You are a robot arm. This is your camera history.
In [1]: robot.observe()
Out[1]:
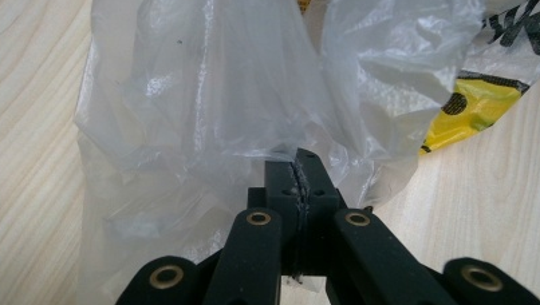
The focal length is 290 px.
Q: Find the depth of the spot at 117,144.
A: ~16.1 cm
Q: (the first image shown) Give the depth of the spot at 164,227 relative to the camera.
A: ~14.6 cm
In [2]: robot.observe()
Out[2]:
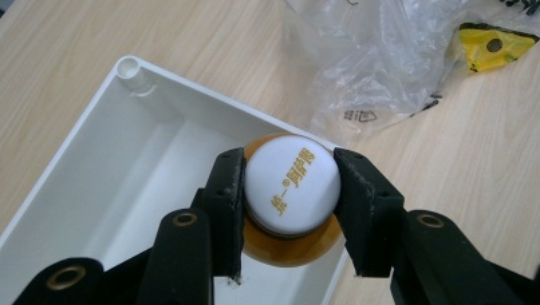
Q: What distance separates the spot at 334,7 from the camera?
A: ~23.6 cm
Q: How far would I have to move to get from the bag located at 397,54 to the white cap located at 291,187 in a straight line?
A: ~17.7 cm
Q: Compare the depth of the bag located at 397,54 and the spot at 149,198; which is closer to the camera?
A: the bag located at 397,54
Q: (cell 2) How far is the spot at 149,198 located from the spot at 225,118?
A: ~10.8 cm
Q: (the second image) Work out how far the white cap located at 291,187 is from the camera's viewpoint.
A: ~9.1 cm
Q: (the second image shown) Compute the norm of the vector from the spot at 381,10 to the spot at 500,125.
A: ~15.7 cm
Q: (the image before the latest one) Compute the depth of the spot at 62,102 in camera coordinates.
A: ~16.8 cm
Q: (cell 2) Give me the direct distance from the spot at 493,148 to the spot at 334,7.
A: ~18.8 cm
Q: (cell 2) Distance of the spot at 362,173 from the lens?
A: ~8.6 cm
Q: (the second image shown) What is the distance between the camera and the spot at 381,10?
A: ~22.0 cm
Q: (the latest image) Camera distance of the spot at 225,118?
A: ~22.6 cm
